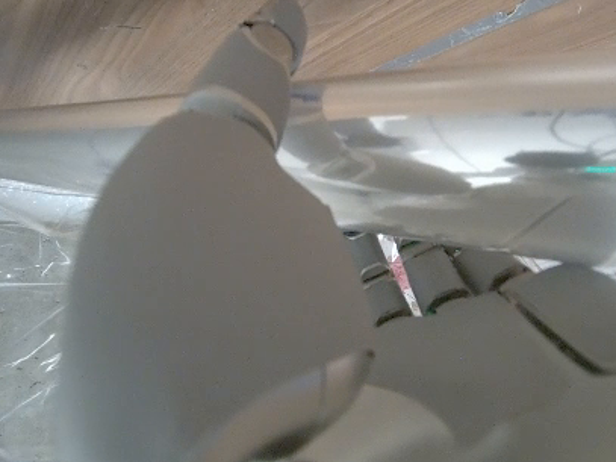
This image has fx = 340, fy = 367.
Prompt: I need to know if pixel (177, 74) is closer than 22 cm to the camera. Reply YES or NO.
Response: NO

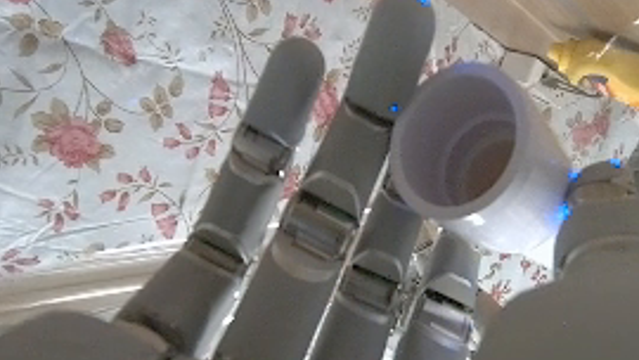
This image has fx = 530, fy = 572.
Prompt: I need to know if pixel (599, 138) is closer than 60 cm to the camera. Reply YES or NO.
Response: NO

